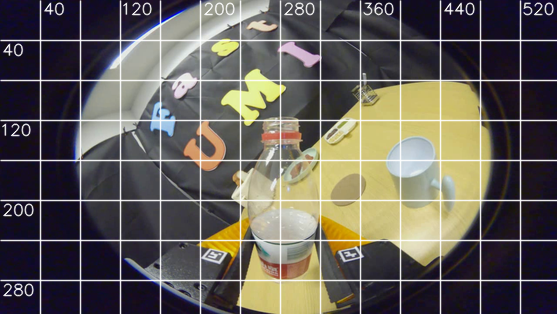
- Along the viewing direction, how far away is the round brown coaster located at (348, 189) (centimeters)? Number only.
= 29.7
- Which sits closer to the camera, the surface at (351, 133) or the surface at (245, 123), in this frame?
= surface at (351, 133)
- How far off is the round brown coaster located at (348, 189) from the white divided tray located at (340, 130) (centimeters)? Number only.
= 39.5
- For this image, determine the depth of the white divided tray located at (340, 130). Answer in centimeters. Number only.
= 59.3
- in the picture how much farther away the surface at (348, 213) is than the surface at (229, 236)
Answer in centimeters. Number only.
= 15.0
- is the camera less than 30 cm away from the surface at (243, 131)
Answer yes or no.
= No.
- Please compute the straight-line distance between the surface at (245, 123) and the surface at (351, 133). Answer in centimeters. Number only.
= 60.2
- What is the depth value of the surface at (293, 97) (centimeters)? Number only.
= 77.3
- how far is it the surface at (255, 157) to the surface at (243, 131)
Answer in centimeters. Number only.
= 19.8
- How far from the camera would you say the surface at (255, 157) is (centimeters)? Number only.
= 86.1
